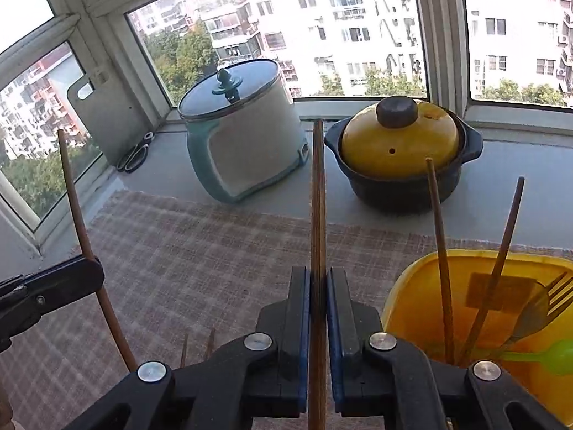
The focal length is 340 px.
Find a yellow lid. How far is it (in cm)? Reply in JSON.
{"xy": [390, 139], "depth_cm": 37.3}
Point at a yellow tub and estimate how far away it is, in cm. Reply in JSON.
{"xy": [411, 314], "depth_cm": 21.4}
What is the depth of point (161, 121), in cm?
80.2
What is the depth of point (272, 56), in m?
0.606
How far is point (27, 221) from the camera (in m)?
0.572
